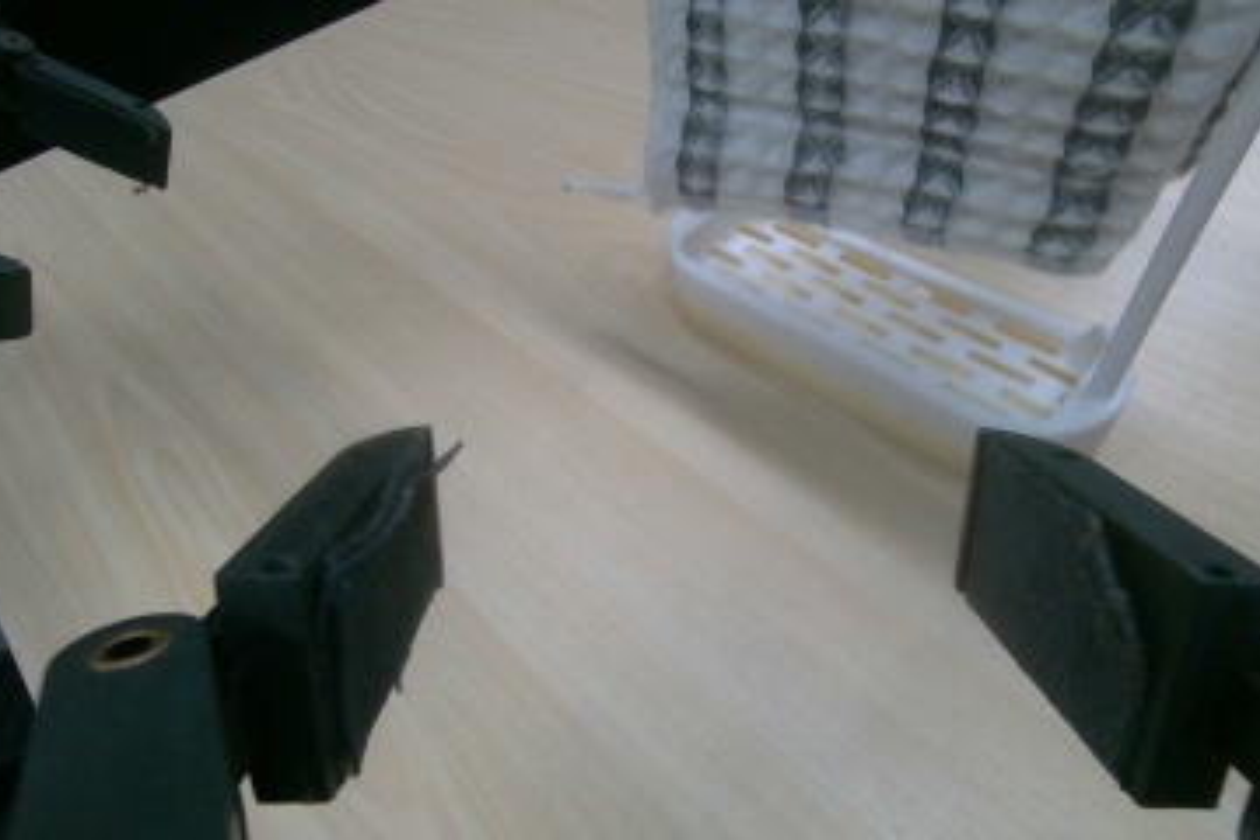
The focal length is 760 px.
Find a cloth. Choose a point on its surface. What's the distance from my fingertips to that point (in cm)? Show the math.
Where the fingertips would meet: pixel (689, 464), depth ≈ 11.2 cm
Cloth: pixel (953, 124), depth ≈ 18.9 cm
Forward = object depth - fingertip depth = 18.9 - 11.2 = 7.7 cm
Right of the fingertips ≈ 7.2 cm
Down from the fingertips ≈ -8.0 cm
Distance = √(forward² + right² + down²) = √(7.7² + 7.2² + (-8.0)²) = 13.2 cm
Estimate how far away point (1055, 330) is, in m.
0.250
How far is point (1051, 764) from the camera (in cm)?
18.0
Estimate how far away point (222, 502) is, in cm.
26.2
